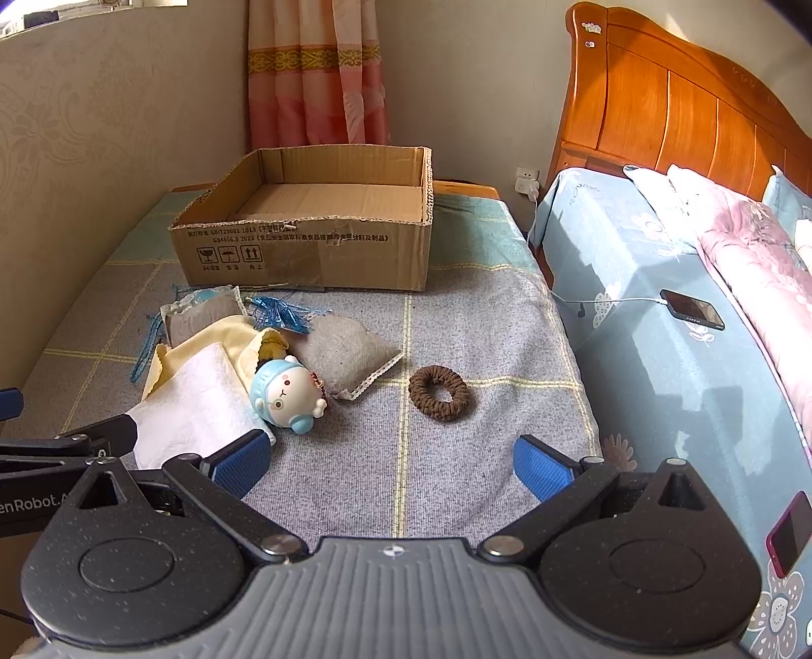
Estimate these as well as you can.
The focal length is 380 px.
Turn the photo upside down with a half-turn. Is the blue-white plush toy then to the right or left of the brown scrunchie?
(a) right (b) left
(a) right
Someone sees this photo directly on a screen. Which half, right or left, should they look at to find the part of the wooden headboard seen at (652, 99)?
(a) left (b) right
(b) right
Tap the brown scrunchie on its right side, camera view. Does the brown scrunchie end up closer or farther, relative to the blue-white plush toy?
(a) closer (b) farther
(a) closer
